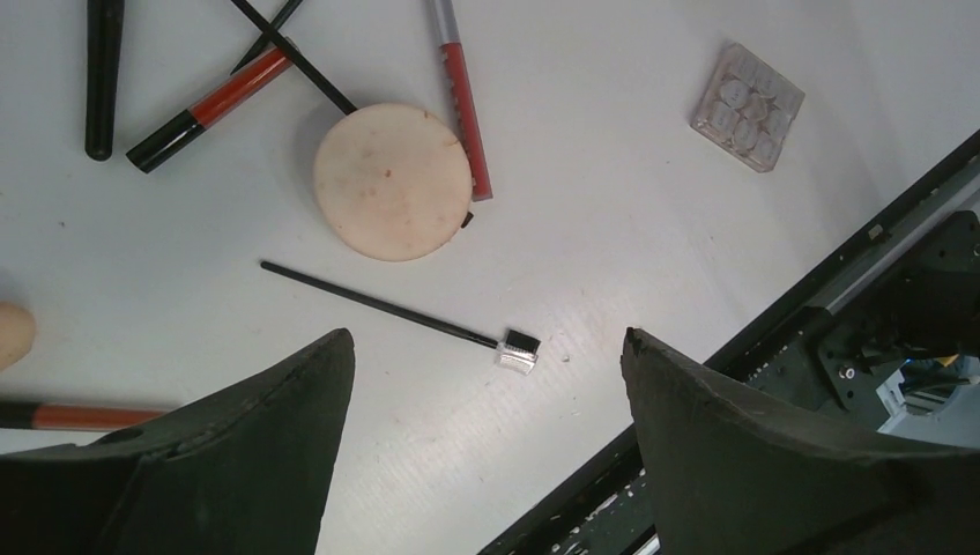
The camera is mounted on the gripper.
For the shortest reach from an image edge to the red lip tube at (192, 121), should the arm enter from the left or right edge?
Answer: left
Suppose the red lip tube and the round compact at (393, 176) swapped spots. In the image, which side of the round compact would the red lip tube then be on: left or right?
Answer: right
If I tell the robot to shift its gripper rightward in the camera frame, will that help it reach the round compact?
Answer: no
